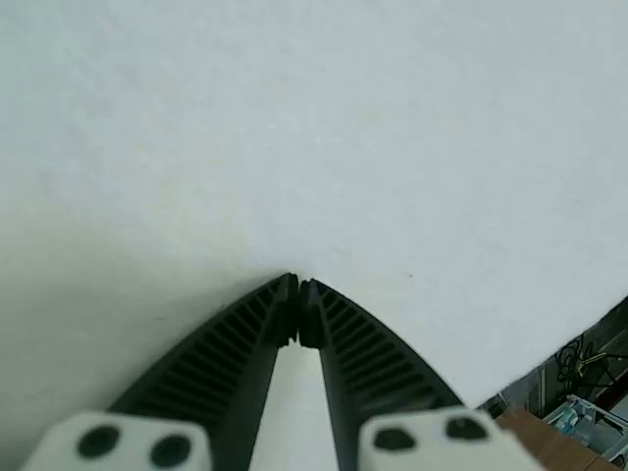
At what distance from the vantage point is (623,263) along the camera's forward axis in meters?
0.230

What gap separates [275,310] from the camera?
0.372ft

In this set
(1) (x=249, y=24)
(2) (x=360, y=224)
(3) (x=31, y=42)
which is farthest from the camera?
(2) (x=360, y=224)

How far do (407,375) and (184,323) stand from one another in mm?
59

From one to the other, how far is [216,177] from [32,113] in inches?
1.70

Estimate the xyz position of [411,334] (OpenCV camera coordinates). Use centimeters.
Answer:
(3.9, 4.0, 16.8)

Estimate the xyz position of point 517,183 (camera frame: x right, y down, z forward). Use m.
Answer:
(0.083, -0.018, 0.177)

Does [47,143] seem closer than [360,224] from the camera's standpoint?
Yes

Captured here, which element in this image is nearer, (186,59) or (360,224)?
(186,59)

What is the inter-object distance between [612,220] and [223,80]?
0.200 m

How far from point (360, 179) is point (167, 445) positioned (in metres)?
0.095

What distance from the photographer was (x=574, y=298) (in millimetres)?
214

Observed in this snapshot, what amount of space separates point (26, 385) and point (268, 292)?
0.061 metres

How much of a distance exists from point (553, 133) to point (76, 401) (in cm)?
18.9

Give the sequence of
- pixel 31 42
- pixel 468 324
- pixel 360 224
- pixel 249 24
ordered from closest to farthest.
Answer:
1. pixel 31 42
2. pixel 249 24
3. pixel 360 224
4. pixel 468 324

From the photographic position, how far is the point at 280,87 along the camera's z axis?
122mm

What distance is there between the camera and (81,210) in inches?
3.97

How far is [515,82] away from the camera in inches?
6.43

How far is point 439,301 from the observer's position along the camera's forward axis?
0.561 feet

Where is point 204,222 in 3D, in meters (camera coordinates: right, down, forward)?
(-0.027, -0.002, 0.116)

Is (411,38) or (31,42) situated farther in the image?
(411,38)

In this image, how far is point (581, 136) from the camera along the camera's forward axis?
0.189 metres

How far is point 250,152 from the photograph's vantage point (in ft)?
0.403
